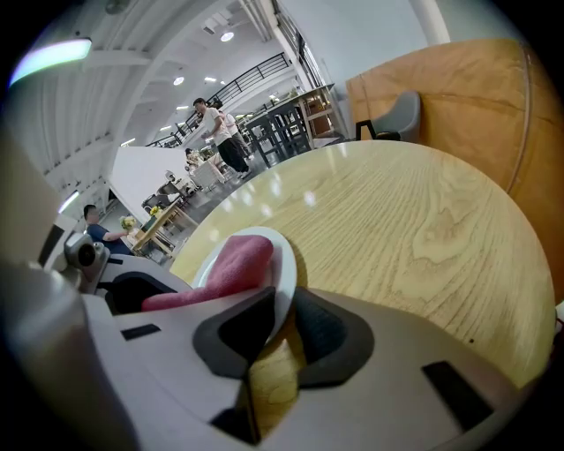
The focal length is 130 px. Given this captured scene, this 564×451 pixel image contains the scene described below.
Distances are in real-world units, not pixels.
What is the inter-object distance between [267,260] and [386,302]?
10.7cm

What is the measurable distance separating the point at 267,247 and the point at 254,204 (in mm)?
151

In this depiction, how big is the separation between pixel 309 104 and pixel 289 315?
3100 millimetres

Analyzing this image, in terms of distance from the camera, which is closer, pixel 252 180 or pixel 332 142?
pixel 252 180

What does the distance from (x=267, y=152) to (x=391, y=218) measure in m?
2.420

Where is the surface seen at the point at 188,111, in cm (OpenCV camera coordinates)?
(-373.5, -446.5, 356.7)

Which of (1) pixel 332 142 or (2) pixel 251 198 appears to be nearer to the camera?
(2) pixel 251 198

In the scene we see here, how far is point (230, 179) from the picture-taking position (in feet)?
10.163

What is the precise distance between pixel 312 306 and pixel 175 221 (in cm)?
409.0

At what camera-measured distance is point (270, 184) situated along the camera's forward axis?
0.291 meters

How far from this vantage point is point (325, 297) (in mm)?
86

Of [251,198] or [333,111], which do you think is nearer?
[251,198]

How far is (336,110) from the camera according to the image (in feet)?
4.210

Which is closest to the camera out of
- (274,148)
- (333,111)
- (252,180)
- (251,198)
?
(251,198)

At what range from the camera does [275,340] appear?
90 mm

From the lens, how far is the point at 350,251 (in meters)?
0.114

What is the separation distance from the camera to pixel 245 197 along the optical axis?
1.013 feet

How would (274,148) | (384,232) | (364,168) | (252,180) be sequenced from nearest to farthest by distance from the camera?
(384,232) → (364,168) → (252,180) → (274,148)

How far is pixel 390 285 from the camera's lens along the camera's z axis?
0.079 meters

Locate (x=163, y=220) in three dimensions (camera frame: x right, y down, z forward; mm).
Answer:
(-1704, -63, 1546)

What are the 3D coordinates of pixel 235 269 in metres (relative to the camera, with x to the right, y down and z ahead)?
(-0.040, 0.038, 0.109)

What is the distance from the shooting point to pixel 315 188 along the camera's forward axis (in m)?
0.204

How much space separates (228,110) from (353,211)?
672.9 centimetres
